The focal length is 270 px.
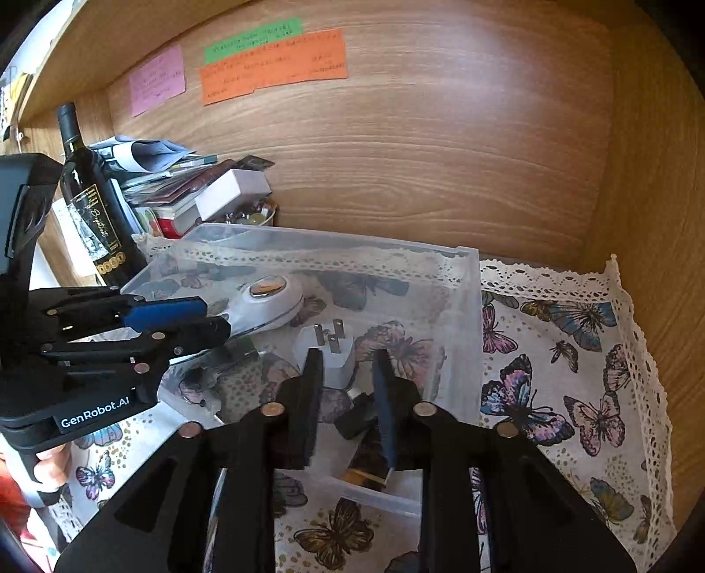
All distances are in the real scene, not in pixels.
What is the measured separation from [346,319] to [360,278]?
2.14 inches

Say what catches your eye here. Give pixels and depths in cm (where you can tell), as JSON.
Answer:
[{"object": "butterfly-print cloth", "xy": [573, 352], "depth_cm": 17.0}, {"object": "dark bottle", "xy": [87, 197]}, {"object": "clear plastic bin", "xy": [458, 281]}]

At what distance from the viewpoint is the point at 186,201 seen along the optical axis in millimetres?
279

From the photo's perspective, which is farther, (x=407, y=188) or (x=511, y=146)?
(x=407, y=188)

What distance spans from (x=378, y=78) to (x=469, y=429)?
303mm

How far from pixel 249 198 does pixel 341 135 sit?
0.425 feet

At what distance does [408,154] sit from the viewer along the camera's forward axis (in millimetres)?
266

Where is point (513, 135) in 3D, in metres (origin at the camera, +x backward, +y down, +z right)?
(-0.212, -0.166, 0.176)

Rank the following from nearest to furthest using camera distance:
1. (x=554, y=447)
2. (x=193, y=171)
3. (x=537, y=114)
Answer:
(x=554, y=447) → (x=537, y=114) → (x=193, y=171)

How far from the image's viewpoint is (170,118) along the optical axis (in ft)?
0.94

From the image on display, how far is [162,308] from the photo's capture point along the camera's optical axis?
14.2 cm

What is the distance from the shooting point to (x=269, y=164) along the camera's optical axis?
31.3cm

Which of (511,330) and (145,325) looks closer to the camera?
(145,325)

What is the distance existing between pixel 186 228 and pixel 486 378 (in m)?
0.36

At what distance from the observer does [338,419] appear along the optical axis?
0.16 metres

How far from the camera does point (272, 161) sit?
311 millimetres

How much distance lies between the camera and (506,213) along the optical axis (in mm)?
271

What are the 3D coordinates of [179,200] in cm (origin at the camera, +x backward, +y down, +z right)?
(-27.0, -11.1, -20.2)
